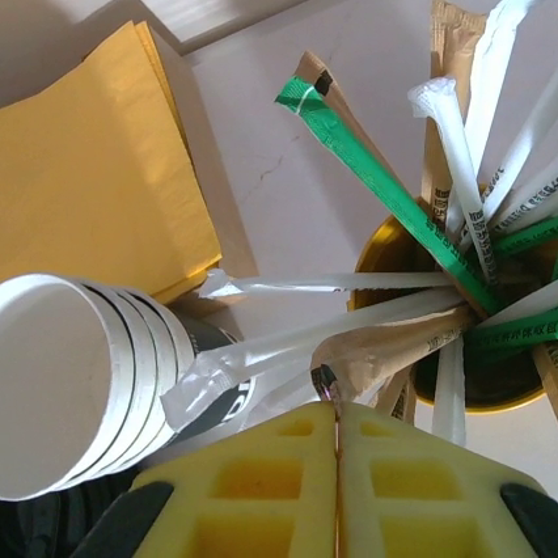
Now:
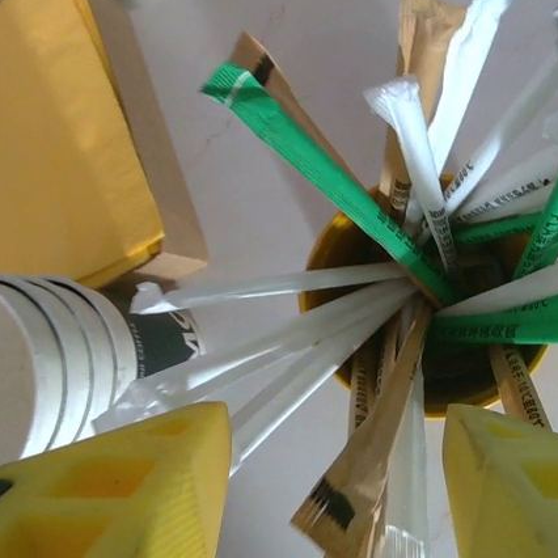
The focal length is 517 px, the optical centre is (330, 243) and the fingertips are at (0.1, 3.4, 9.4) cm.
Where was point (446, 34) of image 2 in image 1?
[471, 41]
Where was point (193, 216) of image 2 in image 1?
[246, 244]
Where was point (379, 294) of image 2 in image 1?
[426, 300]
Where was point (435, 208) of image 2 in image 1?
[474, 210]
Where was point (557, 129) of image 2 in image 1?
out of view
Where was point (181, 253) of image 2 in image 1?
[234, 275]
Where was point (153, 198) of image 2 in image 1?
[212, 224]
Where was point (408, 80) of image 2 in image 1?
[445, 77]
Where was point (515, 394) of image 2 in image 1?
out of view
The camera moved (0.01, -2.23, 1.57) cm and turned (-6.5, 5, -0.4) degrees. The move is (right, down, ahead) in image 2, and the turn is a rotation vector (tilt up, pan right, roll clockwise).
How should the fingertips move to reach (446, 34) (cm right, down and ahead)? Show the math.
Match in image 1: (471, 41)
Lens distortion: small
Corrected for the turn = (471, 41) rotated by (6.5, -5, 0.4) degrees = (431, -24)
Disparity in y = -24 - 34 = -58 px
Pixels from centre = -24 - 243 = -267 px
Depth = (focal length * move down - pixels from centre * move ahead) / disparity = (517 * (-2.23) - (-267) * 1.57) / (-58) = (-1152.91 - (-419.19)) / (-58) = -733.72 / (-58) = 12.7 cm
Right of the camera = (x - centre x) * depth / focal length = (446 - 330) * 12.7 / 517 = 2.8 cm
Down from the camera = (y - centre y) * depth / focal length = (34 - 243) * 12.7 / 517 = -5.1 cm
From the fingertips = (right, down, depth) - fingertips = (2.8, -5.1, 12.7) - (0.1, 3.4, 9.4) = (2.7, -8.5, 3.3) cm
Between the fingers? no
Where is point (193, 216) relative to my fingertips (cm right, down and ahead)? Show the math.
Match in image 1: (246, 244)
Lens distortion: small
Corrected for the turn = (246, 244) rotated by (6.5, -5, 0.4) degrees = (198, 184)
Disparity in y = 184 - 216 = -32 px
Pixels from centre = 184 - 243 = -59 px
Depth = (focal length * move down - pixels from centre * move ahead) / disparity = (517 * (-2.23) - (-59) * 1.57) / (-32) = (-1152.91 - (-92.63)) / (-32) = -1060.28 / (-32) = 33.1 cm
Right of the camera = (x - centre x) * depth / focal length = (193 - 330) * 33.1 / 517 = -8.8 cm
Down from the camera = (y - centre y) * depth / focal length = (216 - 243) * 33.1 / 517 = -1.7 cm
From the fingertips = (right, down, depth) - fingertips = (-8.8, -1.7, 33.1) - (0.1, 3.4, 9.4) = (-8.9, -5.1, 23.7) cm
Between the fingers? no
